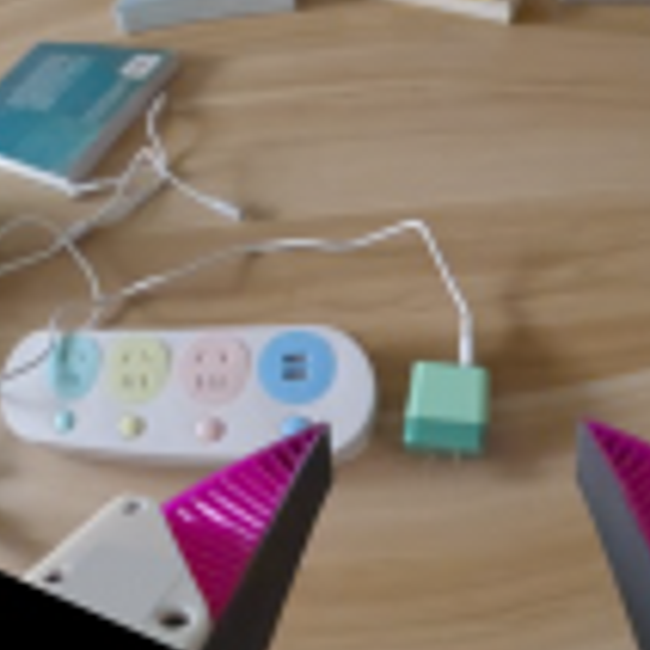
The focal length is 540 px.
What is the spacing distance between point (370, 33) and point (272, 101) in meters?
0.13

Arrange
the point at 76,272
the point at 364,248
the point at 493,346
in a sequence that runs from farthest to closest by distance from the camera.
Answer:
the point at 76,272 > the point at 364,248 > the point at 493,346

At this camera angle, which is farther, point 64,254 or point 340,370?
point 64,254

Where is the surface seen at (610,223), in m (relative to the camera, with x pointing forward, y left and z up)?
(0.328, -0.195, 0.066)

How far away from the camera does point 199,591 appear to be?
3.40 inches

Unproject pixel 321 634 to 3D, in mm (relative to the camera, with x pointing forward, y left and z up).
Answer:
(239, 11, -159)

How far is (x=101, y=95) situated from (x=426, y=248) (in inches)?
13.39

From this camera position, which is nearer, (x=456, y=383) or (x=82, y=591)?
(x=82, y=591)

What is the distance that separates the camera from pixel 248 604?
9.2 cm

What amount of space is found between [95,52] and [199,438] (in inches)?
17.42

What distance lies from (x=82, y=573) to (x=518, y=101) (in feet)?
1.44

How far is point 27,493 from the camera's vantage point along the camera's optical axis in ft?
0.95

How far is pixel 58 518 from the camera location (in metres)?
0.28

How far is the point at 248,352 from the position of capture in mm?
285

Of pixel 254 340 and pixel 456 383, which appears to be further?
pixel 254 340

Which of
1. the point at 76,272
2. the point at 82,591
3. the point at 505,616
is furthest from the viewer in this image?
the point at 76,272

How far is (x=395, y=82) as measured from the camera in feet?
1.39

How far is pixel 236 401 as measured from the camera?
0.27 meters

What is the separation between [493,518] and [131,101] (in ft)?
1.42

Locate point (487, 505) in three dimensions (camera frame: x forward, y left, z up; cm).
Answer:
(25.9, -7.9, -9.7)

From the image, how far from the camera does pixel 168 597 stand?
8.3 cm

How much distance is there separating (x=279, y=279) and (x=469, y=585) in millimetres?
214

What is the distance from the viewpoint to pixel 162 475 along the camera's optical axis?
0.953 ft
